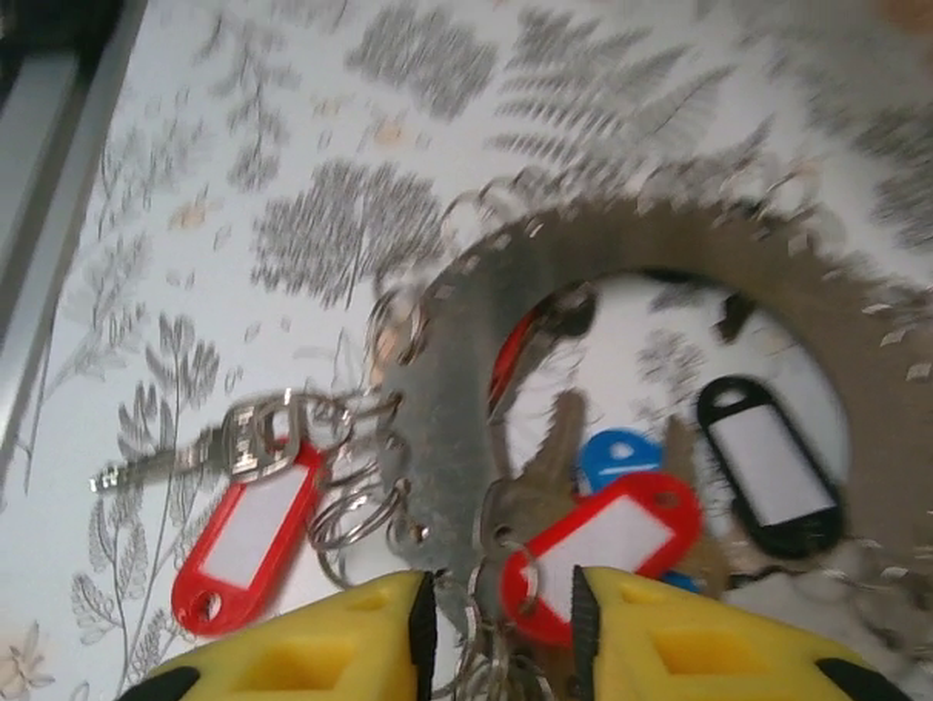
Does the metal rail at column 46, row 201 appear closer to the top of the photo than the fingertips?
yep
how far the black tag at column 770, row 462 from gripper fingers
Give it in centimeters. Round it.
8 cm
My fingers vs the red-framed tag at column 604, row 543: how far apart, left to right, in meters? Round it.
0.02 m right
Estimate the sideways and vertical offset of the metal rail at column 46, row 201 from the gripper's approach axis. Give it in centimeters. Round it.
15 cm left; 4 cm up
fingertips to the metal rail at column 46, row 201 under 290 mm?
yep
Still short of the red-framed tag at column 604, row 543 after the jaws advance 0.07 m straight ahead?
nope
